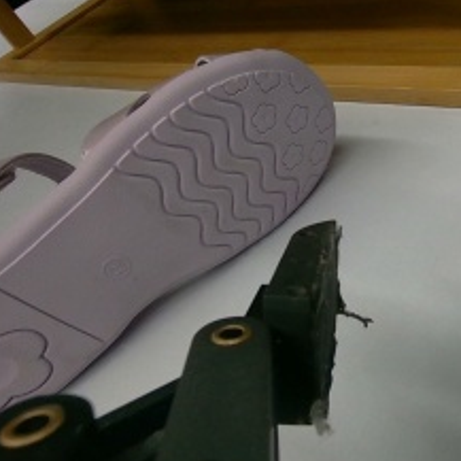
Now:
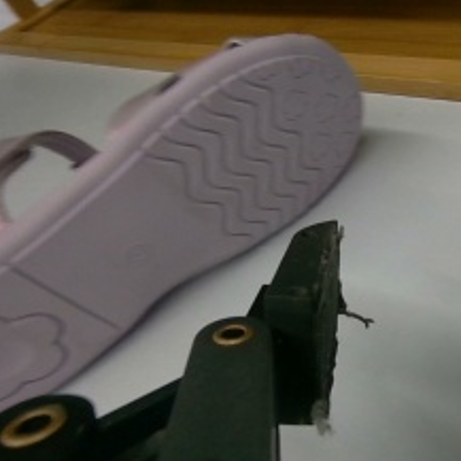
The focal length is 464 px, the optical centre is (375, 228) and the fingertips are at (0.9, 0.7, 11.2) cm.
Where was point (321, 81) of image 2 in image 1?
[290, 93]
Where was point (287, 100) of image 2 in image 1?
[257, 113]
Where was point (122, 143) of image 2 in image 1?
[94, 162]
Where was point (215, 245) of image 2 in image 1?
[194, 257]
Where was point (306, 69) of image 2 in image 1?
[274, 82]
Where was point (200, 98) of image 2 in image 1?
[169, 115]
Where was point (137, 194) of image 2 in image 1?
[111, 210]
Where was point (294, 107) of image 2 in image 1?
[264, 119]
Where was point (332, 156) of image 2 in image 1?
[307, 165]
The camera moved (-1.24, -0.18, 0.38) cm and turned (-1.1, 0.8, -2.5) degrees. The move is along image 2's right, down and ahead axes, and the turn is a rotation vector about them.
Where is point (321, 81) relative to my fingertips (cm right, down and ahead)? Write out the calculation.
Same point in image 1: (290, 93)
Lens distortion: small
Corrected for the turn = (290, 93) rotated by (1.1, -0.8, 2.5) degrees = (289, 79)
Parallax in x = 289 - 321 = -32 px
Pixels from centre = 289 - 375 = -86 px
Depth = (focal length · move right - pixels from centre · move ahead) / parallax = (464 · (-1.24) - (-86) · 0.38) / (-32) = (-575.36 - (-32.68)) / (-32) = -542.68 / (-32) = 17.0 cm
Right of the camera = (x - centre x) · depth / focal length = (321 - 375) · 17.0 / 464 = -2.0 cm
Down from the camera = (y - centre y) · depth / focal length = (81 - 228) · 17.0 / 464 = -5.4 cm
Offset = (right, down, depth) - fingertips = (-2.0, -5.4, 17.0) - (0.9, 0.7, 11.2) = (-2.9, -6.1, 5.8) cm
If I closed now, would that point be between the fingertips? no
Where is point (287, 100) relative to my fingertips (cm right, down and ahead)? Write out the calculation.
Same point in image 1: (257, 113)
Lens distortion: small
Corrected for the turn = (257, 113) rotated by (1.1, -0.8, 2.5) degrees = (255, 98)
Parallax in x = 255 - 287 = -32 px
Pixels from centre = 255 - 375 = -120 px
Depth = (focal length · move right - pixels from centre · move ahead) / parallax = (464 · (-1.24) - (-120) · 0.38) / (-32) = (-575.36 - (-45.6)) / (-32) = -529.76 / (-32) = 16.6 cm
Right of the camera = (x - centre x) · depth / focal length = (287 - 375) · 16.6 / 464 = -3.1 cm
Down from the camera = (y - centre y) · depth / focal length = (100 - 228) · 16.6 / 464 = -4.6 cm
Offset = (right, down, depth) - fingertips = (-3.1, -4.6, 16.6) - (0.9, 0.7, 11.2) = (-4.0, -5.3, 5.4) cm
If I closed now, would that point be between the fingertips? no
